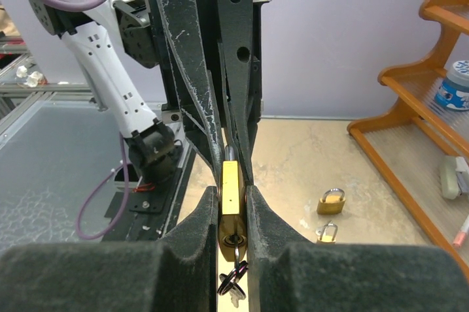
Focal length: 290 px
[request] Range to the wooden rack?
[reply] 0.487 m
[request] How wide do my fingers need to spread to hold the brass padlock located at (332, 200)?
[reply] 0.047 m
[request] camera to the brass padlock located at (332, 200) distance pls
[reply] 0.531 m
